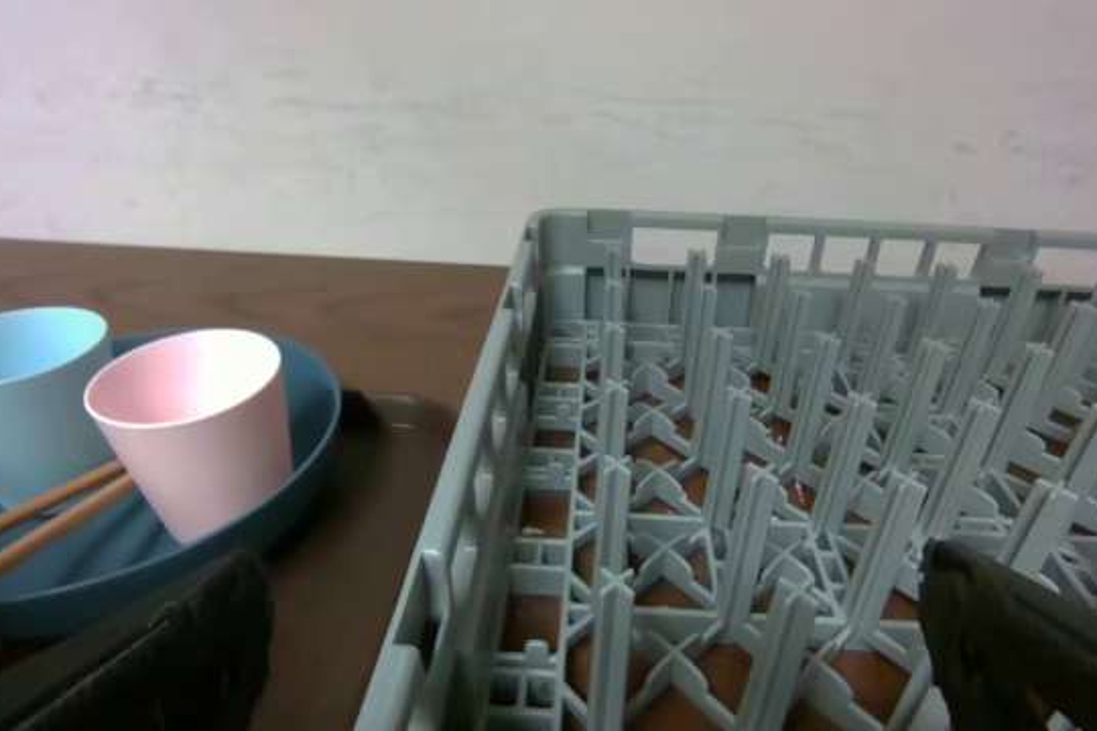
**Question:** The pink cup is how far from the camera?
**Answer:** About 252 mm

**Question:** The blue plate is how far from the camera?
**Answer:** About 239 mm

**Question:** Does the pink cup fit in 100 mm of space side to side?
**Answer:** Yep

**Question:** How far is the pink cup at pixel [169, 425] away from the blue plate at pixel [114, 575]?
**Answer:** About 57 mm

